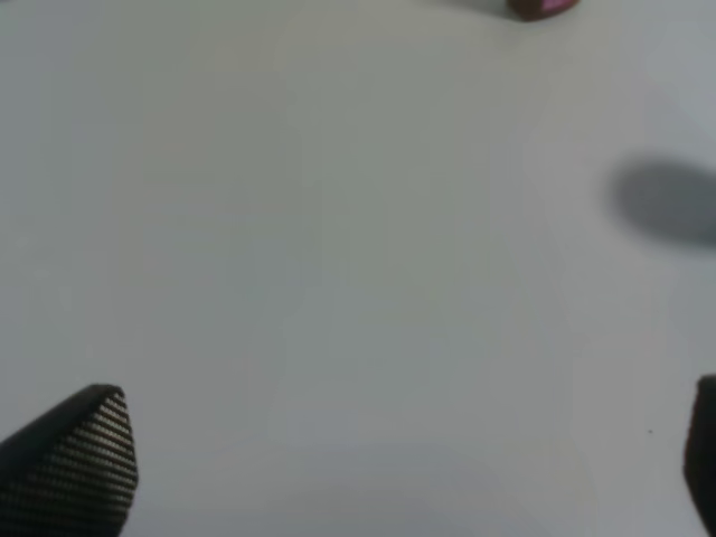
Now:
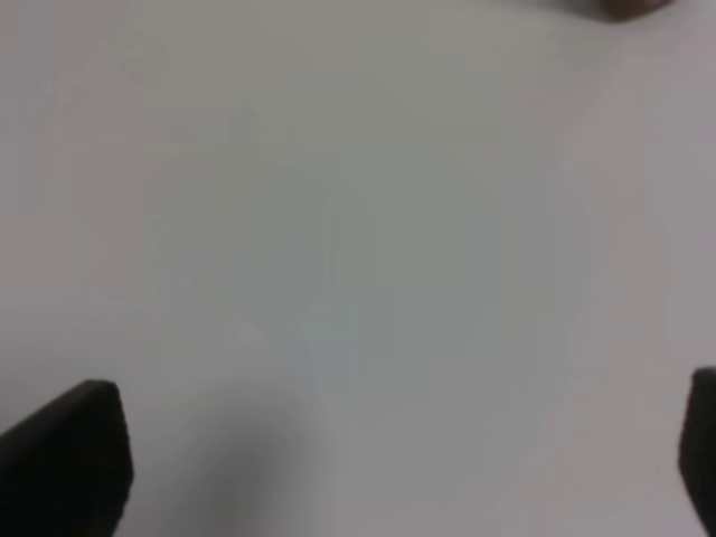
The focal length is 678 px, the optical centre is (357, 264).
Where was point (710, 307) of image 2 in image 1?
[554, 154]
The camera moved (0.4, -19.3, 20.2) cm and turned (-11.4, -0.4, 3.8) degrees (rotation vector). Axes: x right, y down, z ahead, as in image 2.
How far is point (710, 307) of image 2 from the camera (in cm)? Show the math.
In image 1: (554, 154)
Lens distortion: small
Without the rotation = (554, 154) rotated by (11.4, 0.4, -3.8) degrees = (558, -5)
Disparity in y = -5 - 307 = -312 px
Pixels from centre = -5 - 264 = -269 px
Depth = (focal length * move down - pixels from centre * move ahead) / disparity = (678 * (-19.3) - (-269) * 20.2) / (-312) = (-13085.4 - (-5433.8)) / (-312) = -7651.6 / (-312) = 24.5 cm
